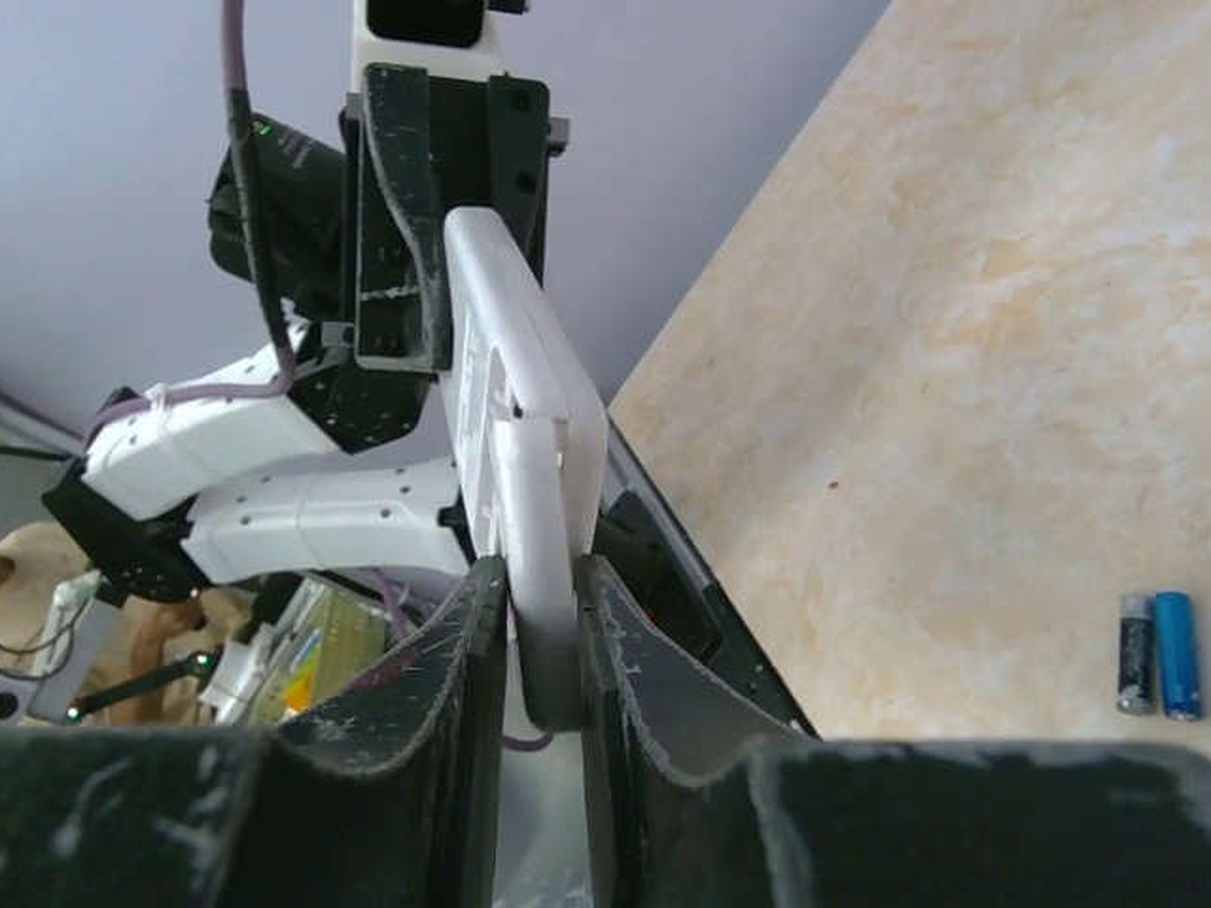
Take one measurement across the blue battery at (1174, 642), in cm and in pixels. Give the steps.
True size ≈ 4.3 cm
Endpoints: (1170, 591), (1182, 719)
Size in the image = √((1182 − 1170)² + (719 − 591)²) = 129 px
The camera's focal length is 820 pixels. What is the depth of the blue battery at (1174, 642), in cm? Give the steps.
Distance from the camera = focal length × true size ÷ size in the image = 820 × 4.3 ÷ 129 = 27.3 cm
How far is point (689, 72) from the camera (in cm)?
72.3
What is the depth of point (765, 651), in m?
0.45
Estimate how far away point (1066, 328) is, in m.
0.38
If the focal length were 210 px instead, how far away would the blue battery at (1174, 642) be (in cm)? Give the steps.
Distance from the camera = focal length × true size ÷ size in the image = 210 × 4.3 ÷ 129 = 7.0 cm
